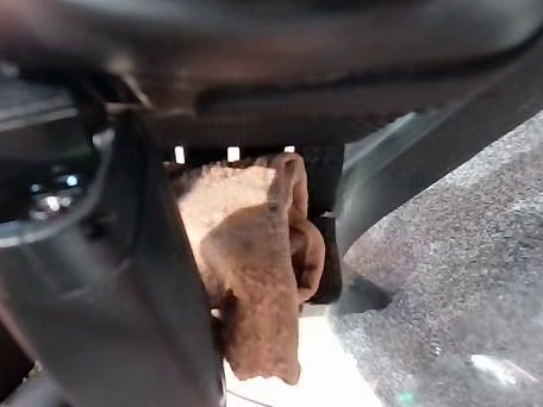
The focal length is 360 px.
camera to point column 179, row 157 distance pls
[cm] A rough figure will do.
about 11 centimetres
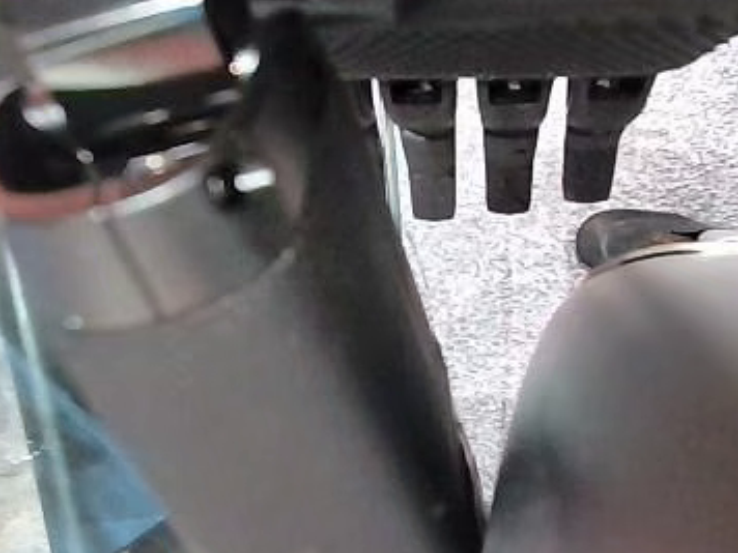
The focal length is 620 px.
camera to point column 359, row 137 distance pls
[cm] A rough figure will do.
about 7 centimetres
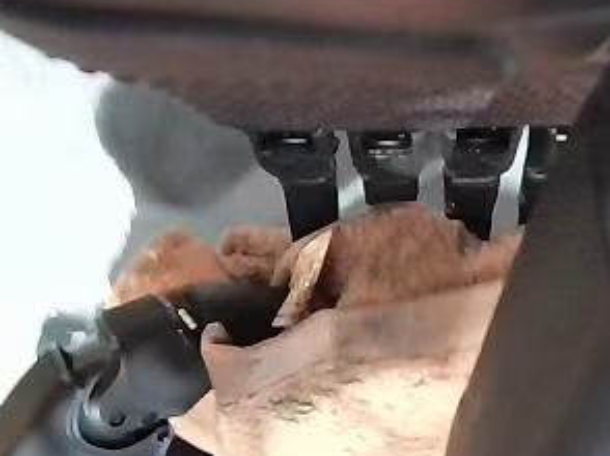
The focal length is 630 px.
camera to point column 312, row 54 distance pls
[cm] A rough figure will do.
about 6 centimetres
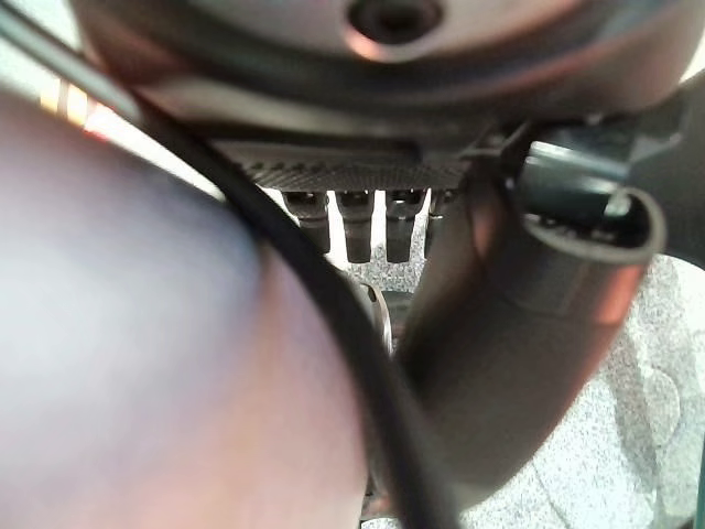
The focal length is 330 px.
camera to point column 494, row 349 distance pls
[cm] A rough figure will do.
about 7 centimetres
